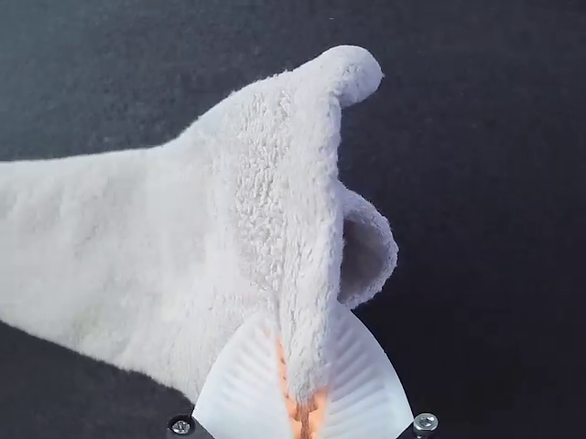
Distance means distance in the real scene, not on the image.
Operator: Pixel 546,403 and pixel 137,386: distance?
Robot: Best guess: 0.186 m.
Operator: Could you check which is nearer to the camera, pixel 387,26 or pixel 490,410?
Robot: Pixel 490,410 is in front.
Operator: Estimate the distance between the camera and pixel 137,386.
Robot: It's roughly 0.225 m from the lens.
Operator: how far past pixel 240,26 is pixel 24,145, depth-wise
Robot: Looks like 0.045 m.
